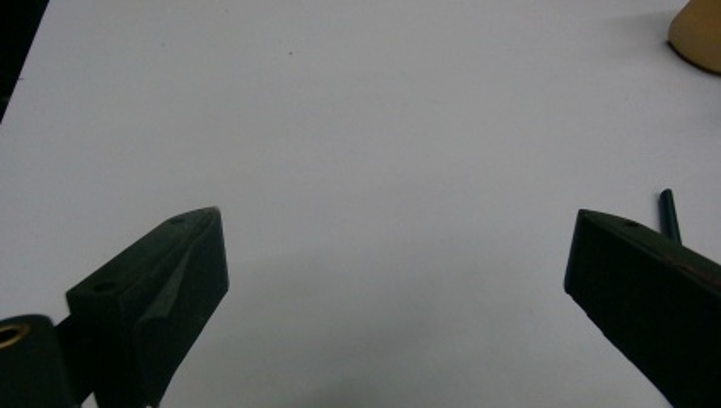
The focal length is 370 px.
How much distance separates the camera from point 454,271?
0.510 feet

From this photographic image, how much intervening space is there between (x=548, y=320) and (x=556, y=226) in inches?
1.88

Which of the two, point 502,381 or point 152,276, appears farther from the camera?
point 502,381

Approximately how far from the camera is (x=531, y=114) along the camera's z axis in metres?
0.221

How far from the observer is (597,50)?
271 mm

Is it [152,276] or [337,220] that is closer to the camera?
[152,276]

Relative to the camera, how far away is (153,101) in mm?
215

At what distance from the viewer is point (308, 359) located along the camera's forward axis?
0.431ft

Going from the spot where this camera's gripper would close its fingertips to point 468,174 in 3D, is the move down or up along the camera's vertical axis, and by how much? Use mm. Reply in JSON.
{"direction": "up", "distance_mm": 23}

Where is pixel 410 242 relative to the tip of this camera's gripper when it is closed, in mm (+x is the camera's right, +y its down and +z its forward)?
(12, 9, 50)

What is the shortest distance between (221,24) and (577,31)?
0.900ft

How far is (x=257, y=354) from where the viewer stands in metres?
0.132

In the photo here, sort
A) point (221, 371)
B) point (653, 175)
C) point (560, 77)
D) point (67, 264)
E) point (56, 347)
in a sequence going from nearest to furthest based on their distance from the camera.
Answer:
point (56, 347)
point (221, 371)
point (67, 264)
point (653, 175)
point (560, 77)

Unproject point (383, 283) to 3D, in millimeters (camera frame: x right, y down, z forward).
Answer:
(9, 32, 151)

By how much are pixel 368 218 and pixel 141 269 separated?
0.376ft

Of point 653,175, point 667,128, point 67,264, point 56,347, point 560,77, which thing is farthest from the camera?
point 560,77

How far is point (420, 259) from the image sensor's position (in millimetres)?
158

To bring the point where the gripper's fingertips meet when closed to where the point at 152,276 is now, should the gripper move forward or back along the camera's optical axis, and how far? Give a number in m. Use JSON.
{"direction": "back", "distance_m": 0.050}

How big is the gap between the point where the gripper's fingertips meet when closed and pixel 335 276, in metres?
0.048

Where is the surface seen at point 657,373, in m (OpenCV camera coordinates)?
(0.058, 0.033, 0.071)

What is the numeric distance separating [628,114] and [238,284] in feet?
0.796

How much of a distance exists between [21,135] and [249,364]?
181 millimetres

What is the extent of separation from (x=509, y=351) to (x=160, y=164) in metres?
0.180

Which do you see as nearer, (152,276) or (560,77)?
(152,276)

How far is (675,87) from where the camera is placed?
24.4 cm

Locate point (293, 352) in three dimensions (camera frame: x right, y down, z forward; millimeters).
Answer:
(-24, 53, 133)

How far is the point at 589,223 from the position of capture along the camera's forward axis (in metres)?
0.087
